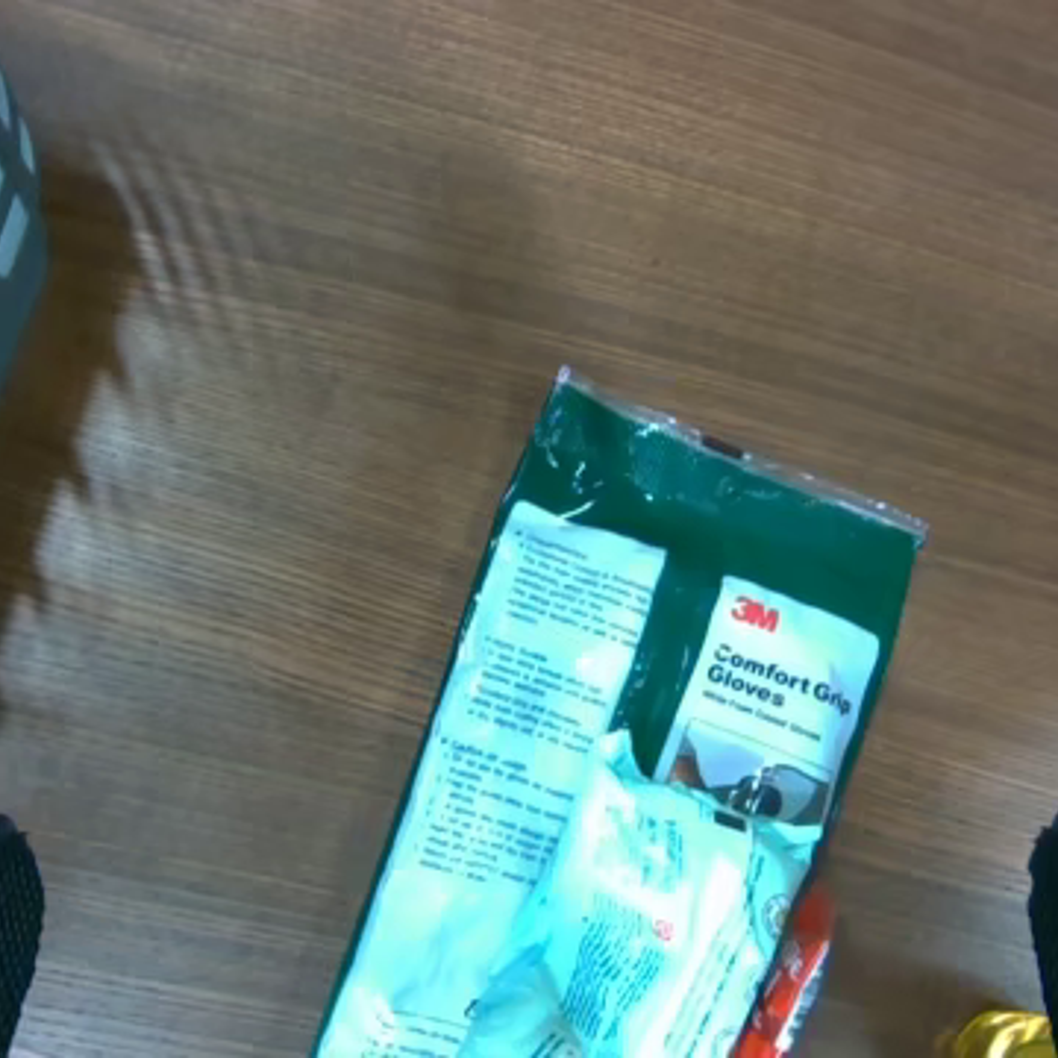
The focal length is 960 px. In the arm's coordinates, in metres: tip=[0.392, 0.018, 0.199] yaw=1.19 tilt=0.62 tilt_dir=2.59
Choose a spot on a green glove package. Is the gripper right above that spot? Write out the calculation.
Green glove package: at (689, 598)
Going straight down, the gripper lands at: (454, 737)
Gap right in the image ≈ 0.073 m
Gap up in the image ≈ 0.044 m
Image right, in the arm's axes = (cos(yaw), sin(yaw)) = (cos(1.19), sin(1.19)) = (0.372, 0.928)
Image up, in the arm's axes = (-sin(yaw), cos(yaw)) = (-0.928, 0.372)
Move = gap right * image right + gap up * image up = 0.073 * (0.372, 0.928) + 0.044 * (-0.928, 0.372) = (-0.014, 0.084) m
Goal = tip + move = (0.392, 0.018) + (-0.014, 0.084) = (0.378, 0.102) m
Distance to move = sqrt((-0.014)^2 + 0.084^2) = 0.085 m
Lined up (within 0.02 m)? 0.085 >= 0.02, so no
